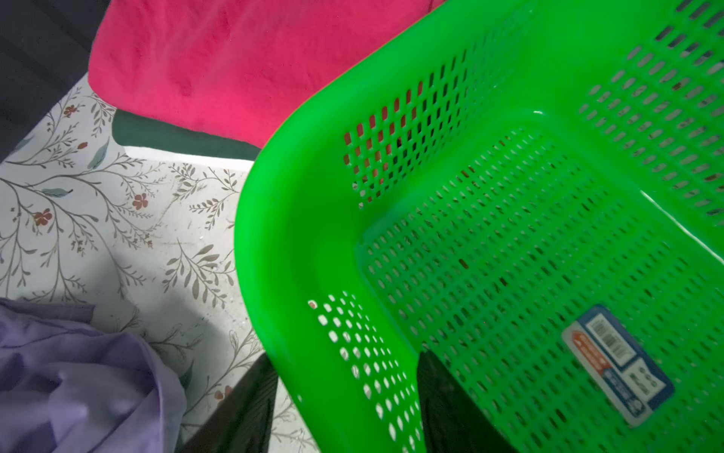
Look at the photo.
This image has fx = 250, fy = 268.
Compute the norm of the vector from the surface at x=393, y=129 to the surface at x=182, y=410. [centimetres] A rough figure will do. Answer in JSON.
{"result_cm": 20}
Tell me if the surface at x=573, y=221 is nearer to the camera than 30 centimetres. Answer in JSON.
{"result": true}
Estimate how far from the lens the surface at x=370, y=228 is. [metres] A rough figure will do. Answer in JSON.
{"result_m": 0.19}
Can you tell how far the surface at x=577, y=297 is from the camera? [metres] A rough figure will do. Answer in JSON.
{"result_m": 0.16}
